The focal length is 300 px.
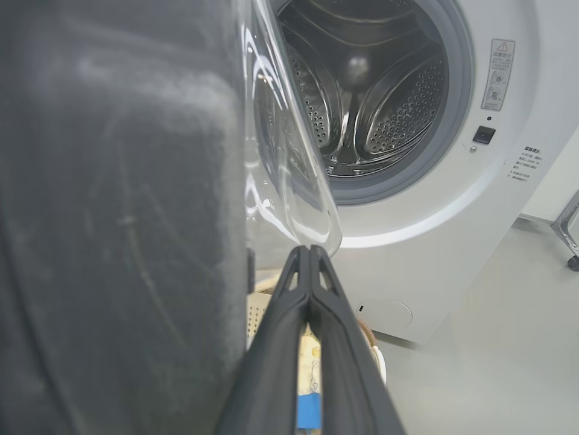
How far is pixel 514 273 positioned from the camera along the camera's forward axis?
2.911 feet

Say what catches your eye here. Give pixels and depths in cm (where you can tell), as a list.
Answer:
- porthole [284, 150]
- caster [576, 261]: 93.4 cm

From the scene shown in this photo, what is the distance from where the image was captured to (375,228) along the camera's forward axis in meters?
0.508

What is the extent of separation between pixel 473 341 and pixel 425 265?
1.097ft

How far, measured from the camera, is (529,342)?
69.0 centimetres

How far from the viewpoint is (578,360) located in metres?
0.660

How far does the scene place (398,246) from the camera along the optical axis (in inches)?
19.53

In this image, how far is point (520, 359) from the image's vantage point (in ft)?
2.130

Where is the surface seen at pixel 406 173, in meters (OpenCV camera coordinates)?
(0.175, -0.065, 0.436)

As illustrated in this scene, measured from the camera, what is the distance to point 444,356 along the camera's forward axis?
25.03 inches

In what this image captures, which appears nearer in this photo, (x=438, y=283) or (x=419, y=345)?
(x=438, y=283)

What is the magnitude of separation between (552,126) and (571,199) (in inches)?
37.99

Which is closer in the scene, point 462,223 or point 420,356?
point 462,223

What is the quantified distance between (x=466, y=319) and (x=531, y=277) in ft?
1.189

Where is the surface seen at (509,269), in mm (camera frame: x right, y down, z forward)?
(703, 167, 903)

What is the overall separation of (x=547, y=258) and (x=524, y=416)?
0.662m

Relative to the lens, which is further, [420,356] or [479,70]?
[420,356]

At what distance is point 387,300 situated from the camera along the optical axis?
0.579 m
